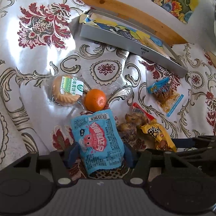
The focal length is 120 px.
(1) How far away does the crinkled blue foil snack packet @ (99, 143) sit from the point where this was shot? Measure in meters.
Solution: It's roughly 0.136 meters from the lens.
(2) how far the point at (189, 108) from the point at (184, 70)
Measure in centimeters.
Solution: It comes to 12.3 centimeters.
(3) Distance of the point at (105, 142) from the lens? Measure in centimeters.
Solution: I'd say 13.6 centimeters.
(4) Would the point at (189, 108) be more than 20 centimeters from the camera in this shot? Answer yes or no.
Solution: yes
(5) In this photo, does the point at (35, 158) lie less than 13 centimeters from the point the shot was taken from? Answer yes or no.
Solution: yes
